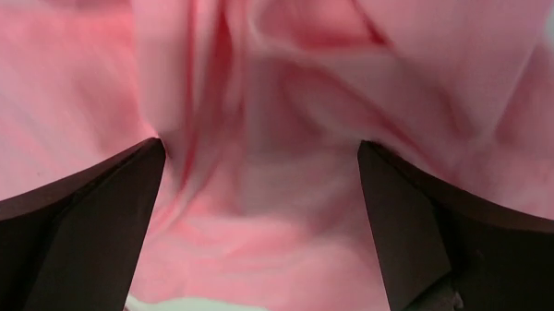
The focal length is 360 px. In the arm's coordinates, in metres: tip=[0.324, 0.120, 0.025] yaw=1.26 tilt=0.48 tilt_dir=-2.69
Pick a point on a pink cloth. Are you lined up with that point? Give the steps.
Pink cloth: pixel (304, 18)
Going straight down, the gripper lands at: (261, 147)
Error right in the image ≈ 0.015 m
Error up in the image ≈ 0.054 m
Image right, in the arm's axes = (cos(yaw), sin(yaw)) = (cos(1.26), sin(1.26)) = (0.306, 0.952)
Image up, in the arm's axes = (-sin(yaw), cos(yaw)) = (-0.952, 0.306)
Move = error right × image right + error up × image up = 0.015 × (0.306, 0.952) + 0.054 × (-0.952, 0.306) = (-0.047, 0.031) m
Goal = tip + move = (0.324, 0.120) + (-0.047, 0.031) = (0.277, 0.151) m
Length of the move = √((-0.047)² + 0.031²) = 0.056 m
Lined up (within 0.02 m)? 0.056 ≥ 0.02, so no
